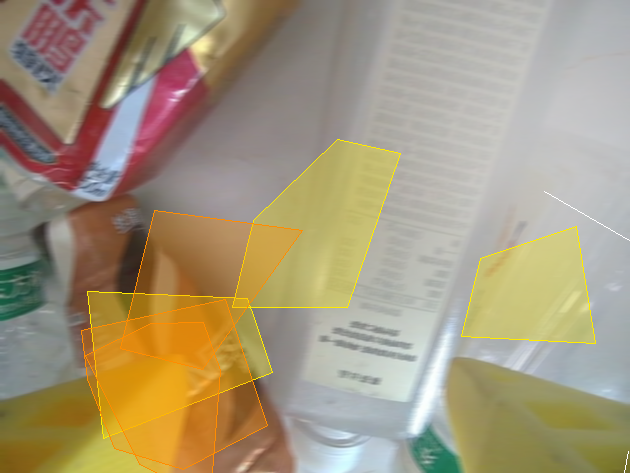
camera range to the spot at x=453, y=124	3.5 inches
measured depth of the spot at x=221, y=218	6.3 inches
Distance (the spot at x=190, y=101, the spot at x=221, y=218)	2.4 inches
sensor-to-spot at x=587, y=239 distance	6.0 inches
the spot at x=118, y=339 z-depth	4.9 inches
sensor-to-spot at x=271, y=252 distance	6.4 inches
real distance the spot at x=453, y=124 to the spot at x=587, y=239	4.1 inches
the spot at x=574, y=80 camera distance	5.4 inches
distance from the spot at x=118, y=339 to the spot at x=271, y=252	2.6 inches
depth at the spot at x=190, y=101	4.2 inches
